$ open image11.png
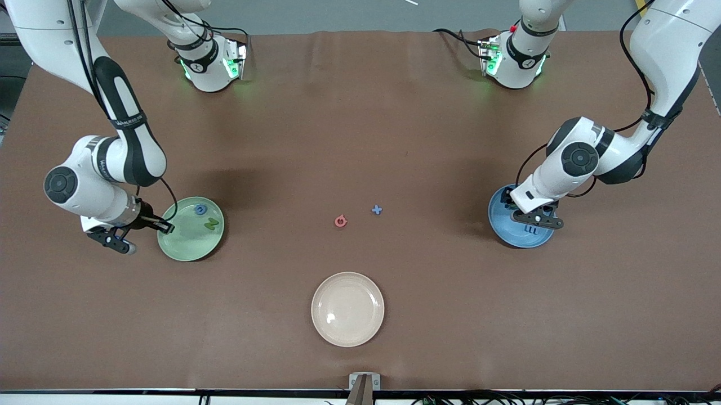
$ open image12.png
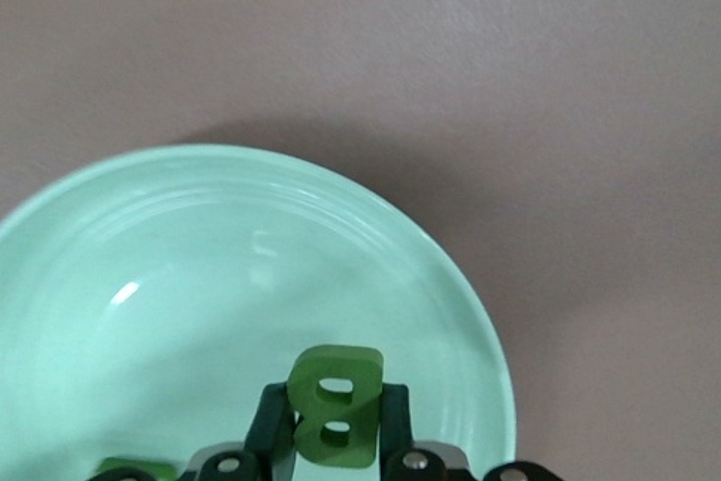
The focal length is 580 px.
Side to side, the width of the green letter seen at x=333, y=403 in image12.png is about 0.023 meters.
